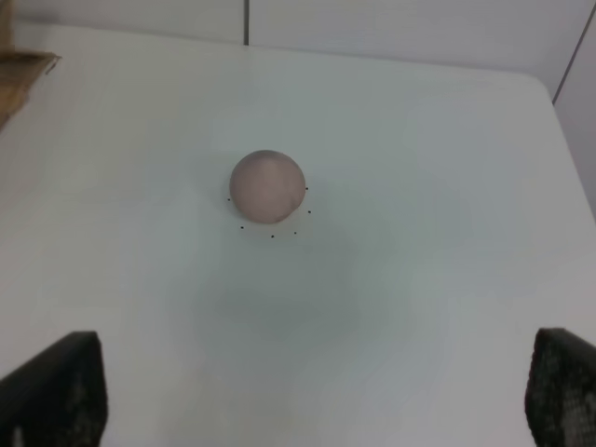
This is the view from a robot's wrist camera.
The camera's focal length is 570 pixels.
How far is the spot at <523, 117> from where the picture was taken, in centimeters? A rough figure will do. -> 65 cm.
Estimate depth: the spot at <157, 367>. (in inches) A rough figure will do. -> 16 in.
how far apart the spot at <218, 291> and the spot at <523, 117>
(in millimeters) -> 410 mm.
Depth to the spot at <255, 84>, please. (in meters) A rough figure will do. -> 0.66 m.
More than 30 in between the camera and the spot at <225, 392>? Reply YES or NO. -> NO.
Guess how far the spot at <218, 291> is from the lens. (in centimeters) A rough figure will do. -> 46 cm.
